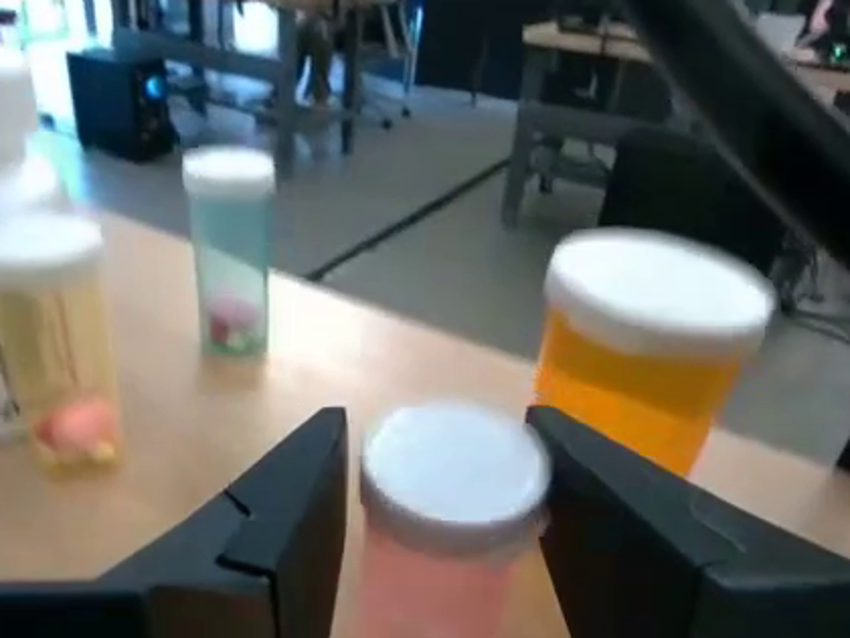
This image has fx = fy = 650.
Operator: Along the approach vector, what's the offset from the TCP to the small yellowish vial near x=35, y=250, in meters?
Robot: 0.034m or so.
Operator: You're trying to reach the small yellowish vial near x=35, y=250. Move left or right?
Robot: left
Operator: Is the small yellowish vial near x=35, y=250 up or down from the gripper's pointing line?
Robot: Go up.
